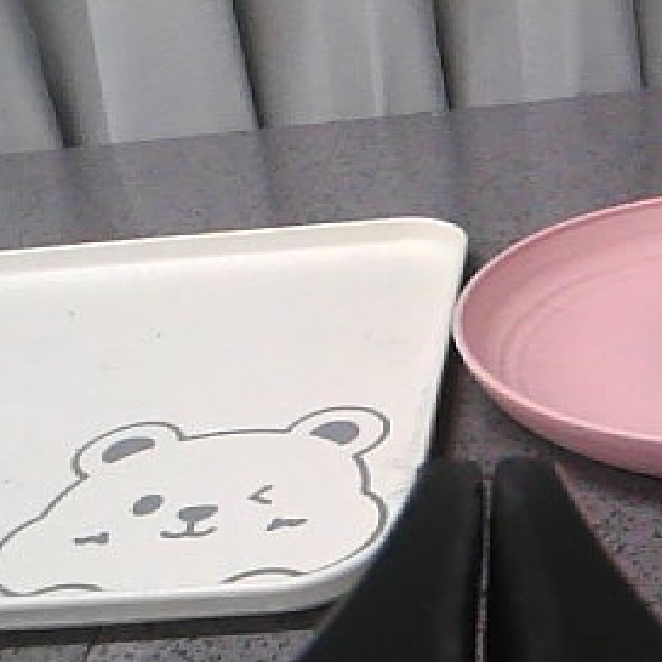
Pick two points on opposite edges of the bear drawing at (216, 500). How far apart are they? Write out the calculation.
Real size ≈ 10.4 cm
Edges: (37, 515), (369, 489)
Size in the image = √((369 − 37)² + (515 − 489)²) = 333 px
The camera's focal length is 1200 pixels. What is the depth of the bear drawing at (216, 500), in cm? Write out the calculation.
Distance from the camera = focal length × real size / size in the image = 1200 × 10.4 / 333 = 37.5 cm
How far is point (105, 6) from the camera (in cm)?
77.1
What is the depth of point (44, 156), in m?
0.80
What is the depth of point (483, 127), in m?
0.74
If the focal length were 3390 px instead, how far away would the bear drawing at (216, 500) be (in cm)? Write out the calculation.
Distance from the camera = focal length × real size / size in the image = 3390 × 10.4 / 333 = 105.9 cm
